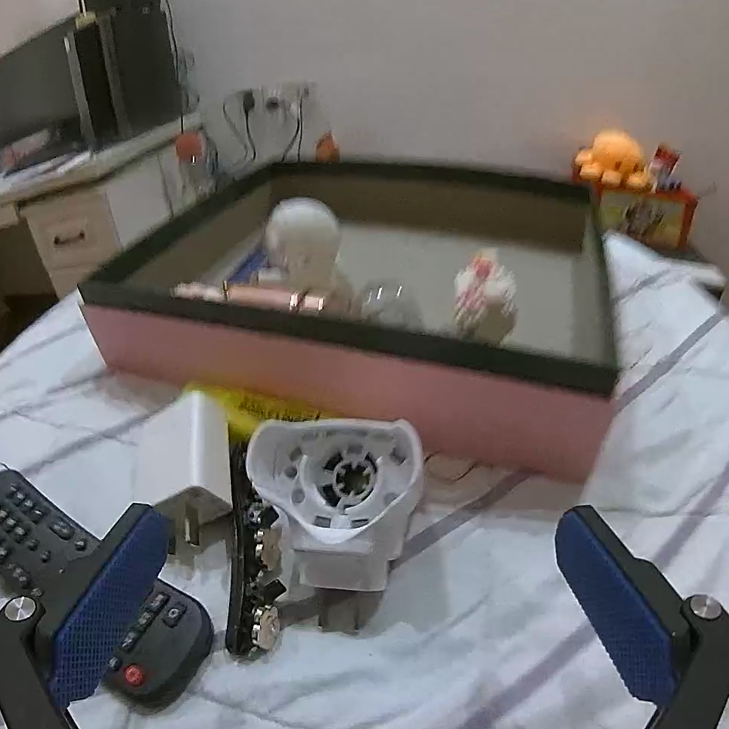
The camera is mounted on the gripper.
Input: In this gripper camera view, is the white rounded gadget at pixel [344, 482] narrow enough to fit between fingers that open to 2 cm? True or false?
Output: false
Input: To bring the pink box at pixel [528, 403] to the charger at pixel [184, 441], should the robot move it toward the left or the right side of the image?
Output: left
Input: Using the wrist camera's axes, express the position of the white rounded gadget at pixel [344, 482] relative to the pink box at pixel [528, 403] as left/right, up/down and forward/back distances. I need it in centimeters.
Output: left by 7 cm, down by 2 cm, back by 1 cm
